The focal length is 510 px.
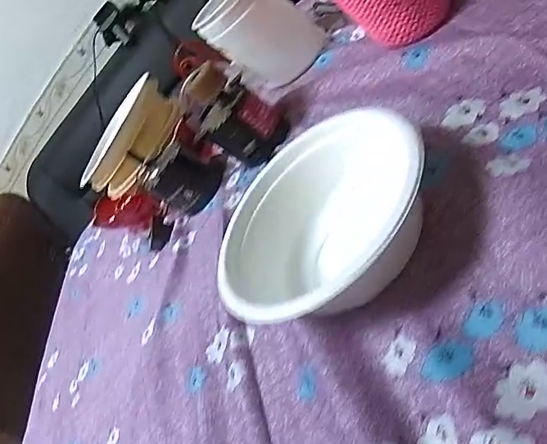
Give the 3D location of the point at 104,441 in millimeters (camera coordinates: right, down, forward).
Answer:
(-146, 180, 382)

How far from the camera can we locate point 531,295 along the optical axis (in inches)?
7.14

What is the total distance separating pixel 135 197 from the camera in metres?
0.523

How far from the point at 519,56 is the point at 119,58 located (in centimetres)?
146.7

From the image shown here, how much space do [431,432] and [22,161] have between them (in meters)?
2.008

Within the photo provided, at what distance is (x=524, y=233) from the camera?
0.650 ft

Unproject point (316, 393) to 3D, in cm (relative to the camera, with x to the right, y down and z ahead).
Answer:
(2.1, 8.3, 23.4)

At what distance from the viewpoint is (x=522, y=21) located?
27.6 centimetres

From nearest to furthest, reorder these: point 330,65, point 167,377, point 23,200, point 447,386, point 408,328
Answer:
point 447,386, point 408,328, point 167,377, point 330,65, point 23,200

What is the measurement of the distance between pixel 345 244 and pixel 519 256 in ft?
0.359

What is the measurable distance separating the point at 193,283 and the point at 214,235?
4.6 centimetres

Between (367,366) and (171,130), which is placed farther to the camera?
(171,130)

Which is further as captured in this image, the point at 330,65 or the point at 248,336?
the point at 330,65

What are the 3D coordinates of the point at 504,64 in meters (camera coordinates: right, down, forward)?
(0.132, -0.102, 0.269)

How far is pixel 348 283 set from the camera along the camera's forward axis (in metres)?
0.203

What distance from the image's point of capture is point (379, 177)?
27.4 centimetres

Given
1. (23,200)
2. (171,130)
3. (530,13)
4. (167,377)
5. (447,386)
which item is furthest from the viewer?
(23,200)

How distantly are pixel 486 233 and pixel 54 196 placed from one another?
1.697 metres

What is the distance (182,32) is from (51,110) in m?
0.658

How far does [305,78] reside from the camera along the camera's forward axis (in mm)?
471

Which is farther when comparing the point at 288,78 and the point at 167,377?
the point at 288,78

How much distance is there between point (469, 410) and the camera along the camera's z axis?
6.72 inches

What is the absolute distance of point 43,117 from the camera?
175.3 cm
